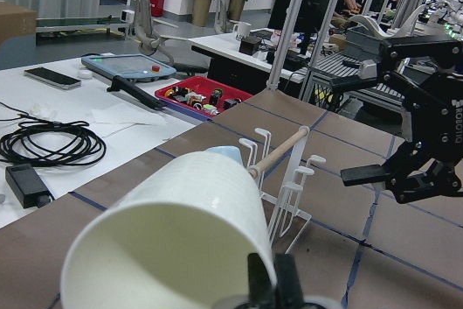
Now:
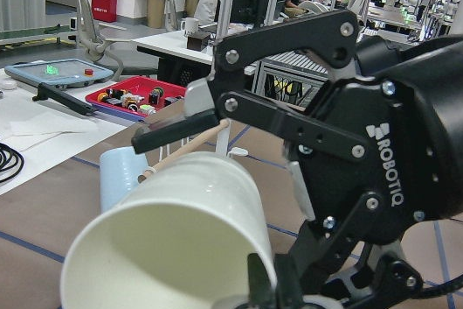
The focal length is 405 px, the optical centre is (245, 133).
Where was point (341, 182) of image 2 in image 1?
moved
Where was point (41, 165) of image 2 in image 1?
[121, 152]
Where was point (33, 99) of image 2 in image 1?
[107, 90]
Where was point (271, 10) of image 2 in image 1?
[327, 21]
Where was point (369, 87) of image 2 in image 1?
moved
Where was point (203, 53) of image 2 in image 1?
[254, 58]
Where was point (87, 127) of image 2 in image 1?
[157, 121]
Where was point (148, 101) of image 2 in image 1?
[209, 100]
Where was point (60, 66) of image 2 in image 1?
[129, 60]
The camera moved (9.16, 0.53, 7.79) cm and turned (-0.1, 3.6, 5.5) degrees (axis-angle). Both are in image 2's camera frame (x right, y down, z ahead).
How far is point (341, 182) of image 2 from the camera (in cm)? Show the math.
In image 1: it moved, so can't triangulate
Depth ≈ 18.0 cm
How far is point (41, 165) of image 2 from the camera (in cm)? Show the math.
In image 1: (121, 152)
Lens distortion: small
Corrected for the turn = (121, 152) rotated by (0.1, -3.6, -5.5) degrees = (95, 165)
Disparity in x = 95 − 41 = 54 px
Pixels from centre = 95 − 245 = -150 px
Depth = (focal length × move right − pixels from centre × move ahead) ÷ disparity = (405 × 9.16 − (-150) × 7.79) ÷ 54 = (3709.8 − (-1168.5)) ÷ 54 = 4878.3 ÷ 54 = 90.3 cm
